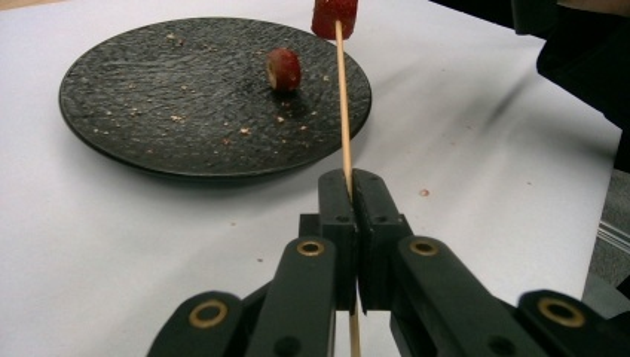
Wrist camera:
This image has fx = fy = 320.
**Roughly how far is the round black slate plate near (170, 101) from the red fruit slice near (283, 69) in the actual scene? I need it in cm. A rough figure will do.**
8 centimetres

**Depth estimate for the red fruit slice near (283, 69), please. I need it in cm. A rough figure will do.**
23 centimetres

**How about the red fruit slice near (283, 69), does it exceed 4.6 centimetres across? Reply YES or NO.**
NO

